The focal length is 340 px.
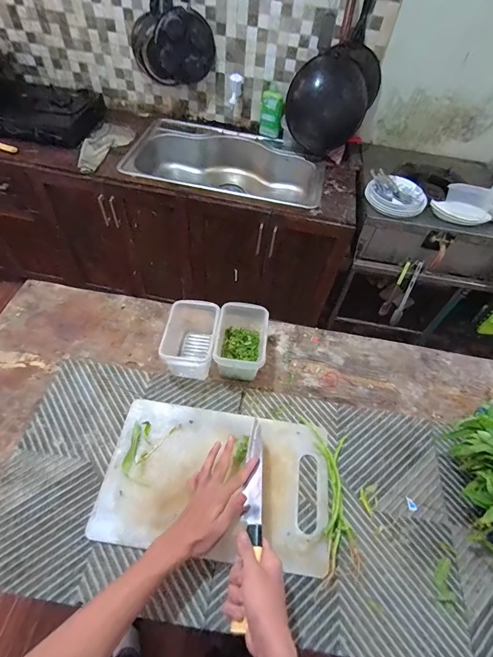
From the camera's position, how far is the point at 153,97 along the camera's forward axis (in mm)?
1639

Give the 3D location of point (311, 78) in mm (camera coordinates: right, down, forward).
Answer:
(258, -989, 1356)

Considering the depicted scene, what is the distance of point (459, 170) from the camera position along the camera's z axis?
150.1 centimetres

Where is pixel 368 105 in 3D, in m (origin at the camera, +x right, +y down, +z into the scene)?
(0.535, -0.975, 1.498)

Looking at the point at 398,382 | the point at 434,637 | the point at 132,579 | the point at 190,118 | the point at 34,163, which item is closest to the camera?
the point at 132,579

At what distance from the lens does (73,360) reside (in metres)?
0.757

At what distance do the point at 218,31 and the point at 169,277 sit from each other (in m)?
1.062

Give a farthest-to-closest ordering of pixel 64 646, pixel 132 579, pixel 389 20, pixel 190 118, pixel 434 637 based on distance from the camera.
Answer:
pixel 190 118
pixel 389 20
pixel 434 637
pixel 132 579
pixel 64 646

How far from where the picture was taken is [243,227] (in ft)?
4.643

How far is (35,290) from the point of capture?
0.867m

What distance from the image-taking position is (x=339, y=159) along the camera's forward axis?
1519 mm

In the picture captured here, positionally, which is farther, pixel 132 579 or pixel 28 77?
pixel 28 77

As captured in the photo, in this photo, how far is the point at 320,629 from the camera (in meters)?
0.512

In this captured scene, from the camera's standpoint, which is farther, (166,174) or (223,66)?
(166,174)

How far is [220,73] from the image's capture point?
1.523m

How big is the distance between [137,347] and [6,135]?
1.242 meters

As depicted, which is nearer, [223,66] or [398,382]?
[398,382]

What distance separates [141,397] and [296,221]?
93.2 cm

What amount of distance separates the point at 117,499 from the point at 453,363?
0.794 m

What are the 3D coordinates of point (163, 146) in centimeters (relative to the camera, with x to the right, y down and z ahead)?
(-39.5, -86.7, 162.6)

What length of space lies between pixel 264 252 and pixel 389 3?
3.241 feet

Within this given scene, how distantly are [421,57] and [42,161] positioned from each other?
1.590m

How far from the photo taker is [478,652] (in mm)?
513
